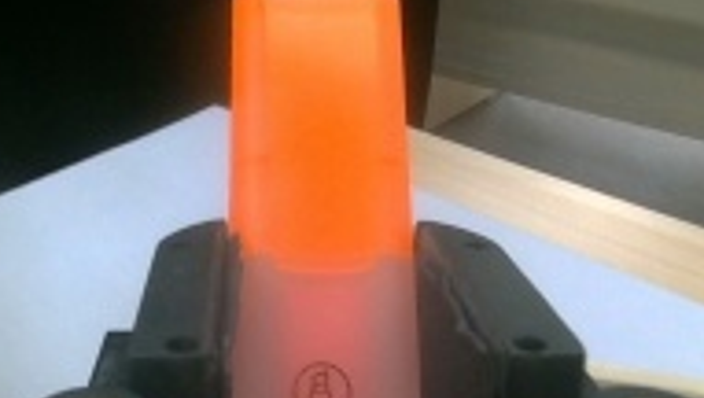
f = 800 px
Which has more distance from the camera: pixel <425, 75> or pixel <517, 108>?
pixel <517, 108>
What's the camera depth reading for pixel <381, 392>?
approximately 0.08 m
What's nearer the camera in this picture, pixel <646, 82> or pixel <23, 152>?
pixel <23, 152>
